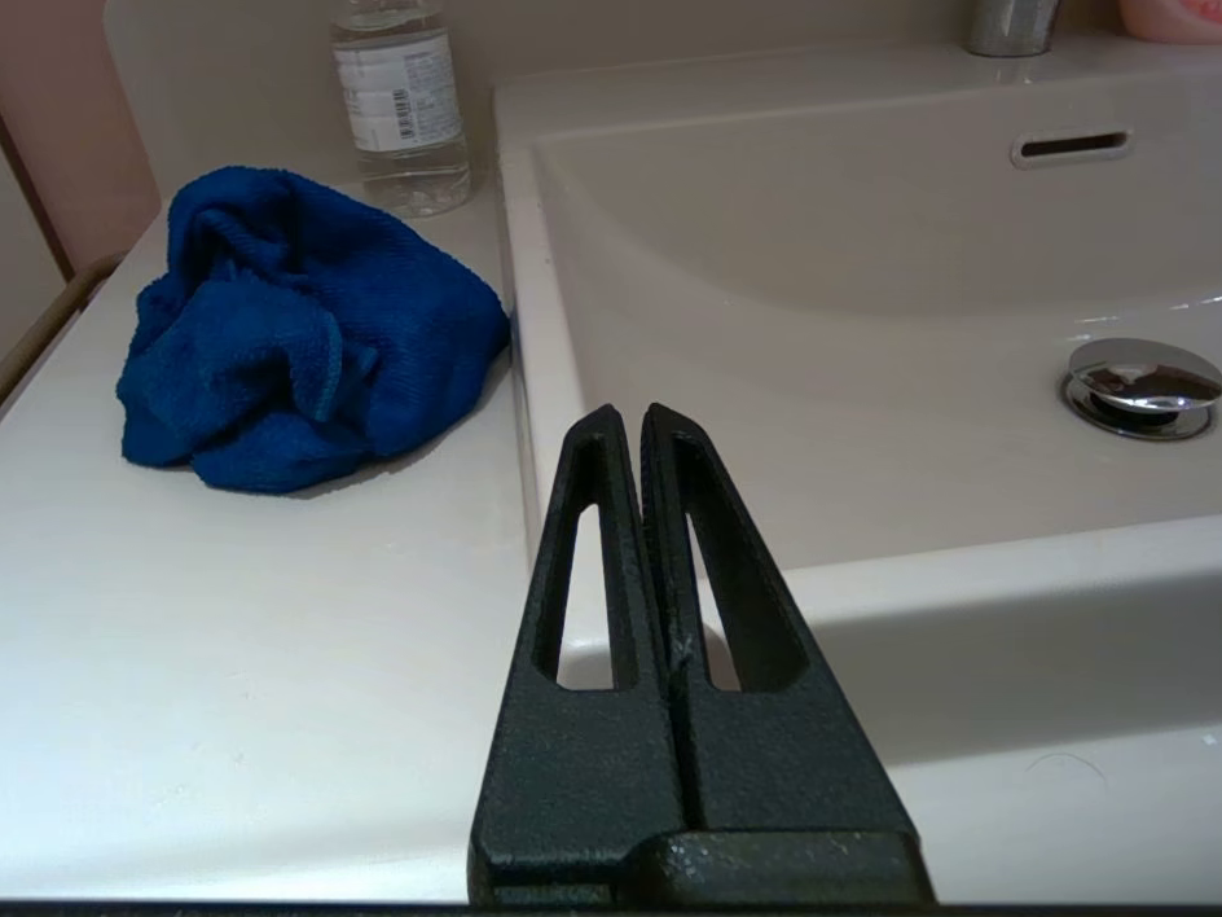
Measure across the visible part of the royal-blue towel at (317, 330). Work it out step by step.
Physical span ≈ 11.9 cm
Edges: (258, 493), (364, 203)
Span in pixels = √((364 − 258)² + (493 − 203)²) = 309 px
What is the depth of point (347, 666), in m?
0.245
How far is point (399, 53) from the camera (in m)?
0.466
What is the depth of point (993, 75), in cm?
46.3
